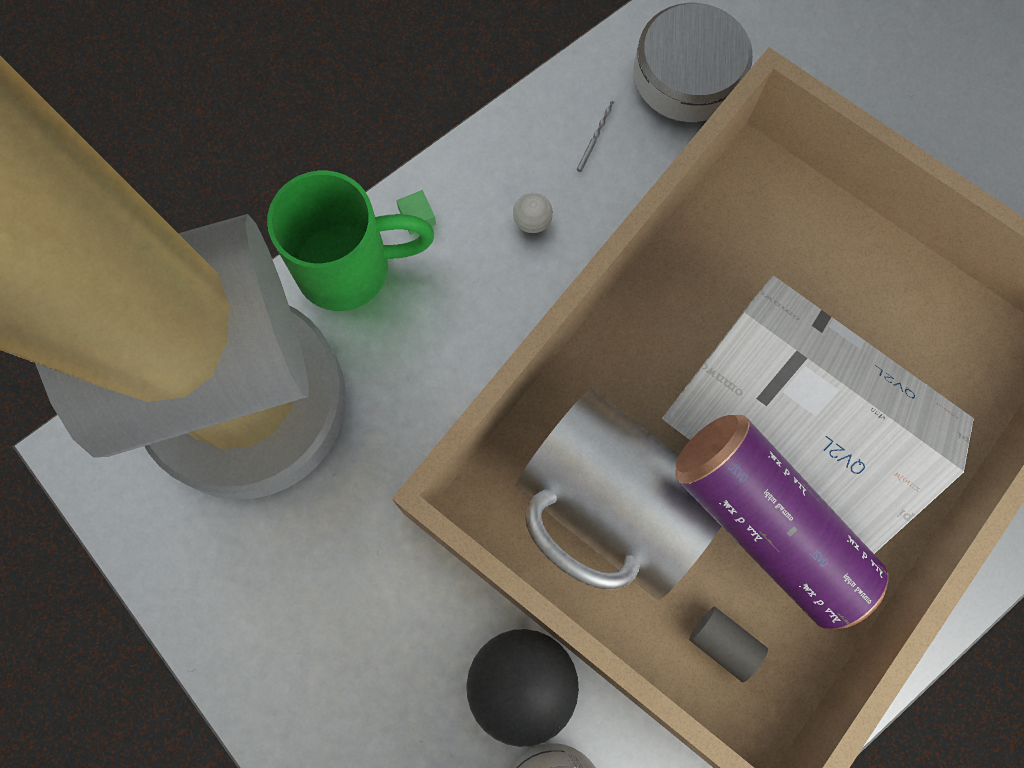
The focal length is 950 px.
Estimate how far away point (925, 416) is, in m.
0.56
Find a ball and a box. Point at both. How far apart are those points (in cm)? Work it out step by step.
Ball: pixel (532, 212), depth ≈ 67.5 cm
Box: pixel (831, 412), depth ≈ 55.9 cm
Gap in the image plane ≈ 22.1 cm
Depth gap = 67.5 - 55.9 = 11.6 cm
Straight-line distance = sqrt(gap in the image plane^2 + depth gap^2) = sqrt(22.1^2 + 11.6^2) = 25.0 cm
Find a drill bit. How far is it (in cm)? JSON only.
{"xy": [594, 138], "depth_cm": 71.6}
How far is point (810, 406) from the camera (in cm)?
56.4
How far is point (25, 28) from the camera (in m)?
1.57
